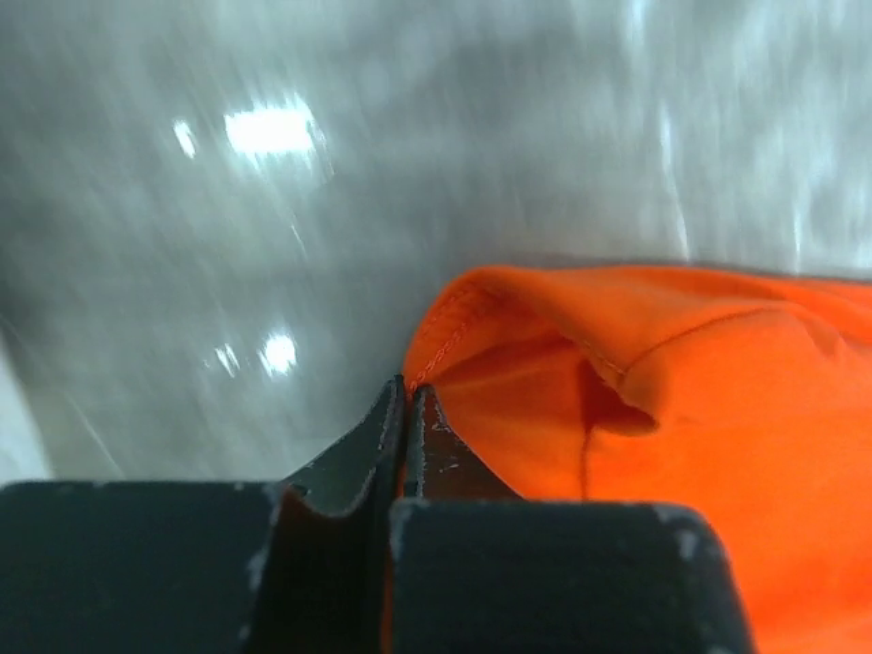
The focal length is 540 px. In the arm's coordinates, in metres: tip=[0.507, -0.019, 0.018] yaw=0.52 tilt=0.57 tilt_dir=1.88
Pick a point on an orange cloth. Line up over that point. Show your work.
Orange cloth: at (710, 391)
Spot straight below the gripper: (411, 387)
Error right in the image: about 0.079 m
Error up in the image: about 0.005 m
Image right, in the arm's axes = (cos(yaw), sin(yaw)) = (cos(0.52), sin(0.52)) = (0.868, 0.497)
Image up, in the arm's axes = (-sin(yaw), cos(yaw)) = (-0.497, 0.868)
Move = error right * image right + error up * image up = 0.079 * (0.868, 0.497) + 0.005 * (-0.497, 0.868) = (0.066, 0.044) m
New position = tip + move = (0.507, -0.019) + (0.066, 0.044) = (0.573, 0.025) m
Distance to move = sqrt(0.066^2 + 0.044^2) = 0.079 m
Already lined up (within 0.02 m)? 0.079 >= 0.02, so no
